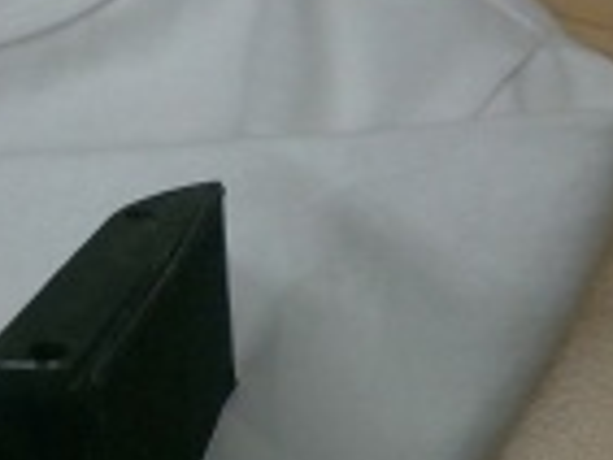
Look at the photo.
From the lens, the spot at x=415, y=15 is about 0.138m away.
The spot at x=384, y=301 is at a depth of 0.109m.
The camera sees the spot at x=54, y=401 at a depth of 0.067m.
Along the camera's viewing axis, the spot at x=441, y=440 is 0.113m out.
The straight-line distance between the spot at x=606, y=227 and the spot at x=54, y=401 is 0.076m.
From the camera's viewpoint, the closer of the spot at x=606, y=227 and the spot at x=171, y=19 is the spot at x=606, y=227.
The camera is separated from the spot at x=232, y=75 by 0.140m.
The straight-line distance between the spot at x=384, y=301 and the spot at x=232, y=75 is 0.048m.
